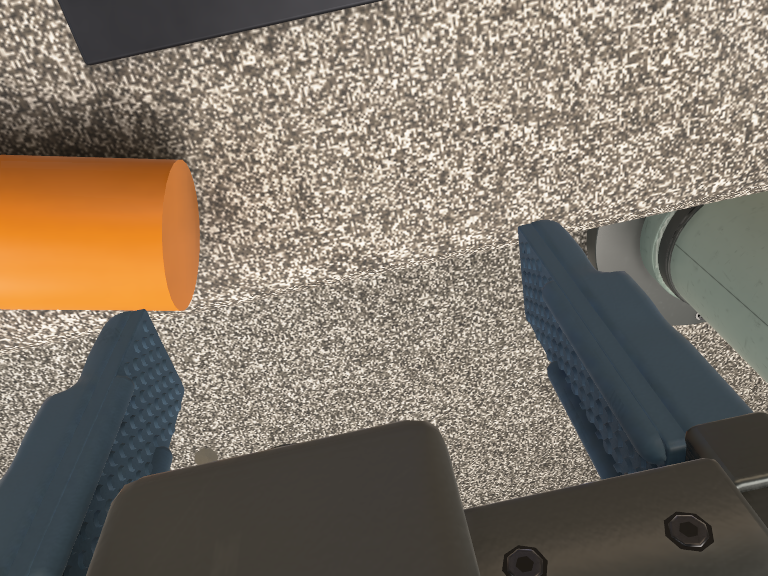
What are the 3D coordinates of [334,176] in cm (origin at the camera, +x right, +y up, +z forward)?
(-2.5, 5.6, 30.0)

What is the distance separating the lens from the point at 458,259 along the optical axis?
4.047ft

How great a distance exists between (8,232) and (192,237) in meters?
0.08

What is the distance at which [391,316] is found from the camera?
1.29 metres

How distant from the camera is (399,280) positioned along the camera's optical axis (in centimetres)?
124.6

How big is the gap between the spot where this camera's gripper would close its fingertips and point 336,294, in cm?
109.4

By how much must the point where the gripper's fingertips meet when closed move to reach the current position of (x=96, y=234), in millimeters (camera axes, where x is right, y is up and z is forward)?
(-102, 27, 79)

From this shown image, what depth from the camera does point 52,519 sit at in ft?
0.32

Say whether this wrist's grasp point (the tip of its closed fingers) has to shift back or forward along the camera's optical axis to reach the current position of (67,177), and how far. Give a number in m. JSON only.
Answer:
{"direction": "forward", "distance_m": 0.084}

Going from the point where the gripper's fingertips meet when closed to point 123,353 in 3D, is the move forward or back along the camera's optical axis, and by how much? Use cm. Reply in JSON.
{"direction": "back", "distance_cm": 2.3}

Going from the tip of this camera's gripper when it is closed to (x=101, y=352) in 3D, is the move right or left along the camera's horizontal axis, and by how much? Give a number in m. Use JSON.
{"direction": "left", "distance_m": 0.053}

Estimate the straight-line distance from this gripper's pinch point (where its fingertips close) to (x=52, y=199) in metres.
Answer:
0.15

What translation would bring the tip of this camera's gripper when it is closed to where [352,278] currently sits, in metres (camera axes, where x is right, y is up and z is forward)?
(-0.007, 0.011, 0.185)

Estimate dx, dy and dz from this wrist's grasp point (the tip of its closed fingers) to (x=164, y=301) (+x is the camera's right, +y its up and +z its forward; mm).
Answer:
(-82, 0, 97)

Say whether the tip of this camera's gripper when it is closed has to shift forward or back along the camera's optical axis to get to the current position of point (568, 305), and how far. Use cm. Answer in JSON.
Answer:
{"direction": "back", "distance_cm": 3.9}

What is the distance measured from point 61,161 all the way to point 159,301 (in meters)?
0.07

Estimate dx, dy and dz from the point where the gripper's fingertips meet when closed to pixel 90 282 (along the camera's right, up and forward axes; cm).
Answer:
(-10.8, 0.8, 8.6)

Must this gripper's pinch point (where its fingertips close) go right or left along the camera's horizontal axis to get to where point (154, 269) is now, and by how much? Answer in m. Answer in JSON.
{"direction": "left", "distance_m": 0.082}

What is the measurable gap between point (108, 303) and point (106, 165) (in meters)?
0.06

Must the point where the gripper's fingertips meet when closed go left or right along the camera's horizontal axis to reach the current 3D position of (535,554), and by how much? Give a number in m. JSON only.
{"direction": "right", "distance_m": 0.027}
